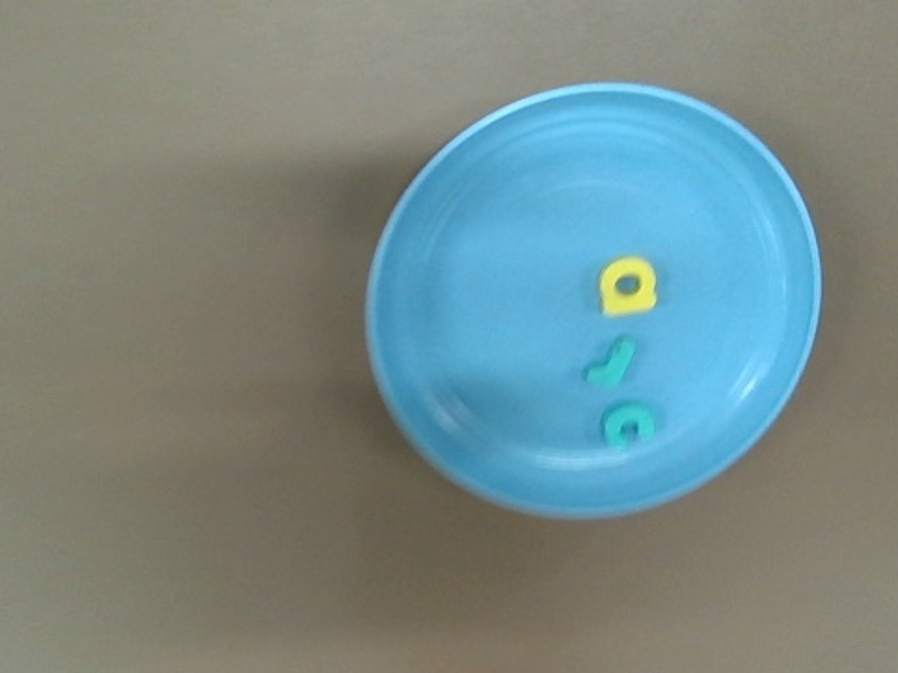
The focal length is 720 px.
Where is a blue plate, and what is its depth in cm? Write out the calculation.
Pixel: (595, 282)
Edge pixels: (367, 300), (818, 300)
Size in pixels = 818 − 367 = 451 px
Real size ≈ 19.6 cm
Depth = focal length × real size / size in pixels = 720 × 19.6 / 451 = 31.3 cm
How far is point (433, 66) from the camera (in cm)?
29.3
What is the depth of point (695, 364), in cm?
34.3
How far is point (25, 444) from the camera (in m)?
0.369
